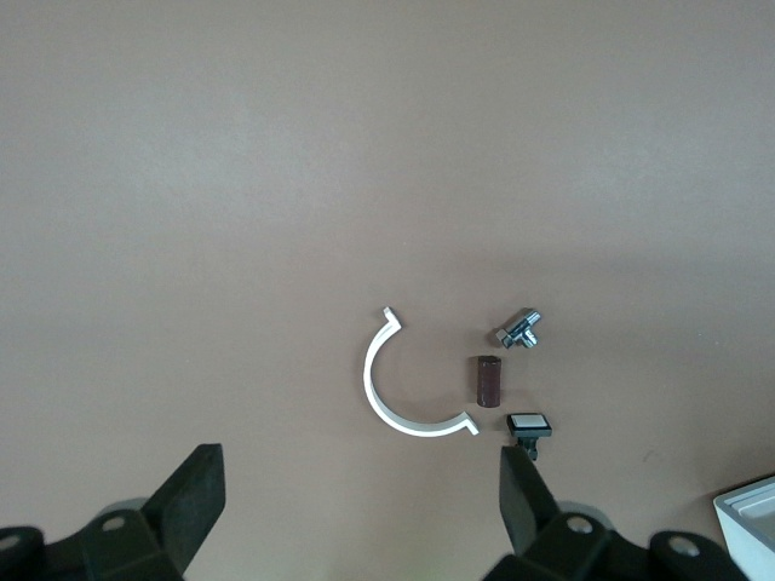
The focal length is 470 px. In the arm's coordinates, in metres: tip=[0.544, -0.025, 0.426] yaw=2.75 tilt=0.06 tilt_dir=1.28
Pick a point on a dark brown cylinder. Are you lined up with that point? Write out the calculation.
Dark brown cylinder: at (488, 378)
Where the gripper would land: (381, 295)
Offset right in the image ≈ 0.132 m
Offset up in the image ≈ -0.105 m
Image right, in the arm's axes = (cos(yaw), sin(yaw)) = (cos(2.75), sin(2.75)) = (-0.924, 0.382)
Image up, in the arm's axes = (-sin(yaw), cos(yaw)) = (-0.382, -0.924)
Move = offset right × image right + offset up × image up = 0.132 × (-0.924, 0.382) + (-0.105) × (-0.382, -0.924) = (-0.082, 0.147) m
Target = tip + move = (0.544, -0.025) + (-0.082, 0.147) = (0.462, 0.122) m
Length of the move = √((-0.082)² + 0.147²) = 0.168 m
Lined up (within 0.02 m)? 0.168 ≥ 0.02, so no
